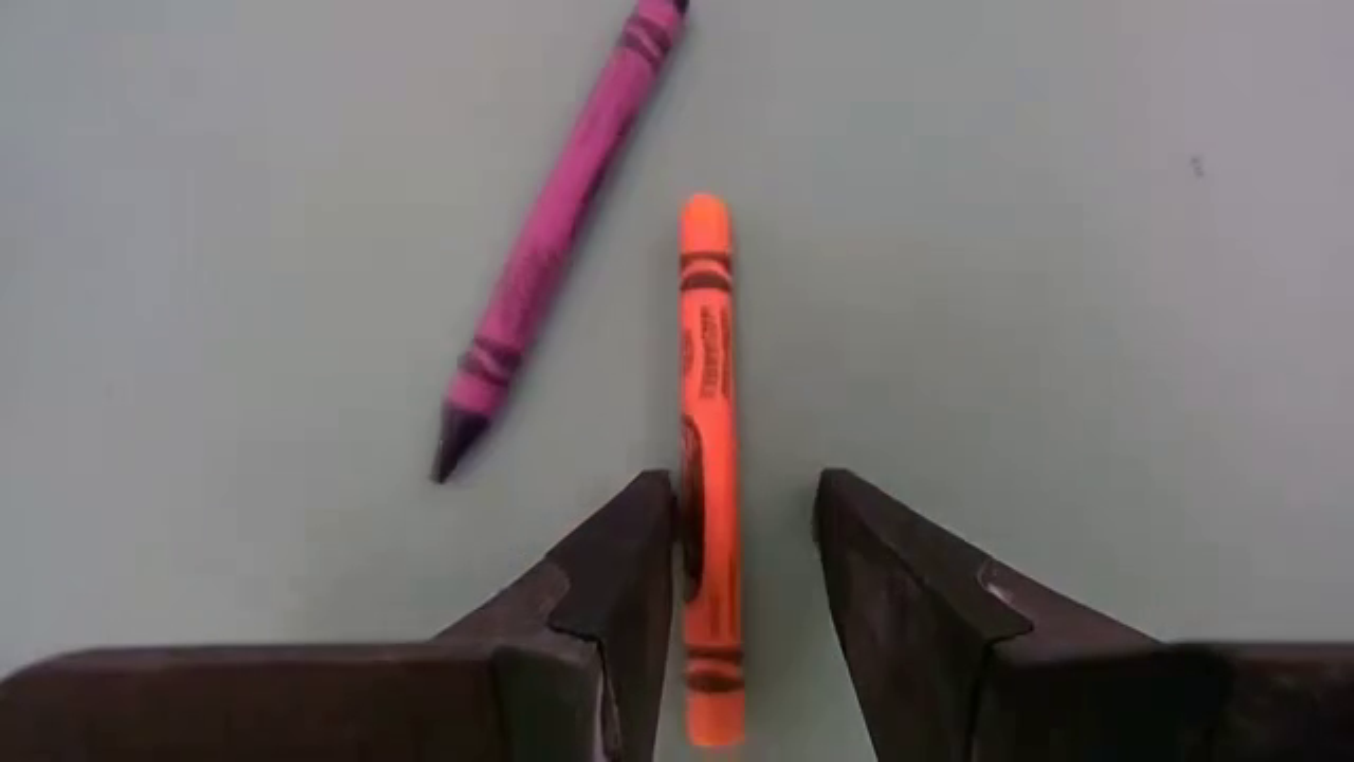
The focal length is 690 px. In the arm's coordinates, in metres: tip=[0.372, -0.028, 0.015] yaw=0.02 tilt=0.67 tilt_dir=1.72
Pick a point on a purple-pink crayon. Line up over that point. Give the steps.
Purple-pink crayon: at (555, 236)
Spot straight below the gripper: (747, 510)
Gap right in the image ≈ -0.032 m
Gap up in the image ≈ 0.049 m
Image right, in the arm's axes = (cos(yaw), sin(yaw)) = (cos(0.02), sin(0.02)) = (1.000, 0.020)
Image up, in the arm's axes = (-sin(yaw), cos(yaw)) = (-0.020, 1.000)
Move = gap right × image right + gap up × image up = -0.032 × (1.000, 0.020) + 0.049 × (-0.020, 1.000) = (-0.033, 0.048) m
Goal = tip + move = (0.372, -0.028) + (-0.033, 0.048) = (0.339, 0.020) m
Distance to move = √((-0.033)² + 0.048²) = 0.058 m
Lined up to begin with (within 0.02 m)? 0.058 ≥ 0.02, so no
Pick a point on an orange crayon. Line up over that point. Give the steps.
Orange crayon: at (709, 382)
Spot straight below the gripper: (747, 510)
Gap right in the image ≈ -0.006 m
Gap up in the image ≈ 0.020 m
Image right, in the arm's axes = (cos(yaw), sin(yaw)) = (cos(0.02), sin(0.02)) = (1.000, 0.020)
Image up, in the arm's axes = (-sin(yaw), cos(yaw)) = (-0.020, 1.000)
Move = gap right × image right + gap up × image up = -0.006 × (1.000, 0.020) + 0.020 × (-0.020, 1.000) = (-0.006, 0.020) m
Goal = tip + move = (0.372, -0.028) + (-0.006, 0.020) = (0.366, -0.008) m
Distance to move = √((-0.006)² + 0.020²) = 0.021 m
Lined up to begin with (within 0.02 m)? 0.021 ≥ 0.02, so no
